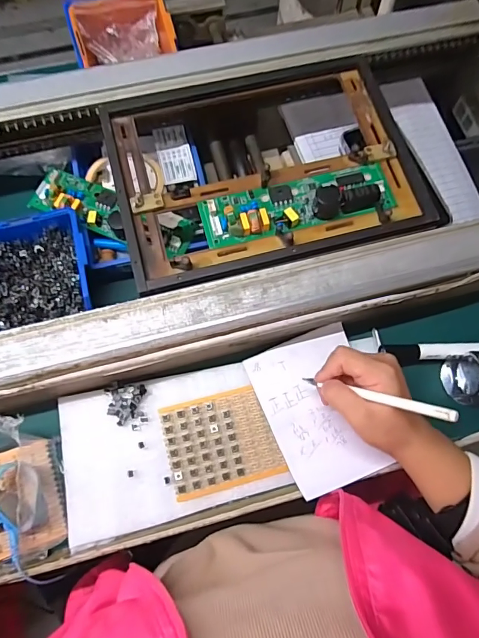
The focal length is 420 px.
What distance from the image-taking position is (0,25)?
1.732 m

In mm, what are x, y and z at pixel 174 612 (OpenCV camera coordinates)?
(-41, 187, 258)

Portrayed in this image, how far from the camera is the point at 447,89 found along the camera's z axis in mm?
1288

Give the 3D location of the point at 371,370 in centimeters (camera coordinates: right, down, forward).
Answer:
(10.5, 4.1, 32.5)

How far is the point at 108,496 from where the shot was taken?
374mm

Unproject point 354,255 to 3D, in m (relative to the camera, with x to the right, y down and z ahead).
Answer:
(0.107, -0.059, 0.386)

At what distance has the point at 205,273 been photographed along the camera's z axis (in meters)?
0.395

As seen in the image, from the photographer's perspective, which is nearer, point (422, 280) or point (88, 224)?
point (422, 280)

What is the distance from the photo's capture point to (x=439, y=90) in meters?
1.303

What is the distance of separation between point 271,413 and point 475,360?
0.652 feet

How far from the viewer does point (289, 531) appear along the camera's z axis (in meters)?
0.368

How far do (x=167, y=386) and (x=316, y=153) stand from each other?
37.0cm

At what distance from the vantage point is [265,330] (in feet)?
1.218

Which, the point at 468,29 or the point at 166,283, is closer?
the point at 166,283

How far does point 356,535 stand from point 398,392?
0.357ft

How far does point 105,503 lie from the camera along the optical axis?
0.373 meters

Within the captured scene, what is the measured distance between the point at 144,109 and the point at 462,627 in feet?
1.728

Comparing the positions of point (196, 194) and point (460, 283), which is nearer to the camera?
point (460, 283)

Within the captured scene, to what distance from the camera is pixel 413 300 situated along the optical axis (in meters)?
0.389

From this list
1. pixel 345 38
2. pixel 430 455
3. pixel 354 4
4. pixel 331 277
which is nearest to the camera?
pixel 430 455

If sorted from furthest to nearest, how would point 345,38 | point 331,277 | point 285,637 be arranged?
point 345,38
point 331,277
point 285,637

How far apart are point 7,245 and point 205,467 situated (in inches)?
13.27

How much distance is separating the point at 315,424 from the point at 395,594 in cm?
17.3
